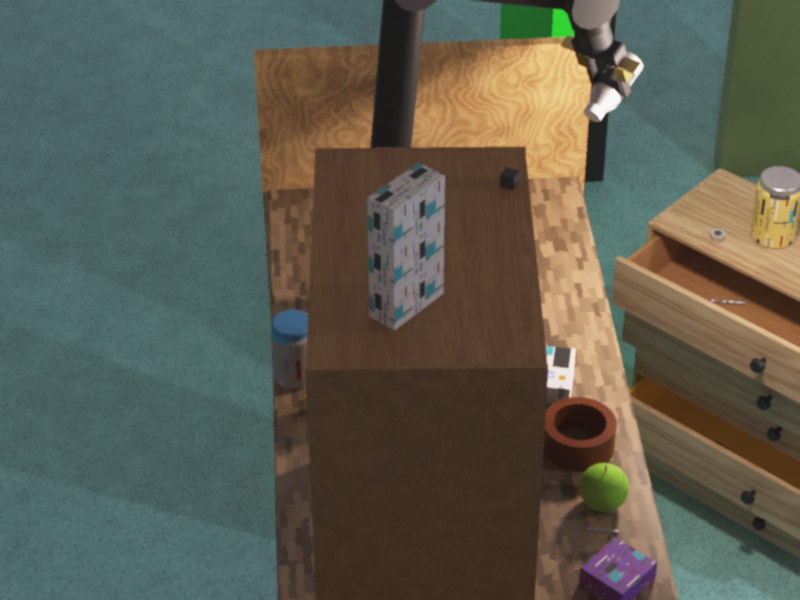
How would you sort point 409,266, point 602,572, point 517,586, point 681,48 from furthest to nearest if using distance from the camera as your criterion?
point 681,48
point 602,572
point 517,586
point 409,266

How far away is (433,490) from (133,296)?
230.7 cm

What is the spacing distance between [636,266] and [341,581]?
137.4 cm

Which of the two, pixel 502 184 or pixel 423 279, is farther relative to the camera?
pixel 502 184

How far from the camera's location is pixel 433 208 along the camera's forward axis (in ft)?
6.798

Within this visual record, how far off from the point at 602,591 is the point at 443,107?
38.09 inches

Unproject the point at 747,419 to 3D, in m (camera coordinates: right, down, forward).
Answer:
(0.666, 0.229, 3.644)

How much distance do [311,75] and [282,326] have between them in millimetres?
507

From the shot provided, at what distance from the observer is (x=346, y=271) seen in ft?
7.220

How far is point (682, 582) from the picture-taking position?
3.704 m

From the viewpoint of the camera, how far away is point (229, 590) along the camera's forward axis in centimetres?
369.4

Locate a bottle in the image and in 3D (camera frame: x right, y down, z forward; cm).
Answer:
(606, 92), at (31.3, -31.5, 288.2)

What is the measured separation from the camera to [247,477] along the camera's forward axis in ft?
12.902

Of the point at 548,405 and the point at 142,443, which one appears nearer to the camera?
the point at 548,405

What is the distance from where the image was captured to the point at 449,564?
2.267 m

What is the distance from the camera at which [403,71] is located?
8.803 ft

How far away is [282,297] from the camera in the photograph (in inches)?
118.54

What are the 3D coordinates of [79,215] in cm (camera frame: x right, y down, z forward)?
(-78.1, -20.6, 462.9)
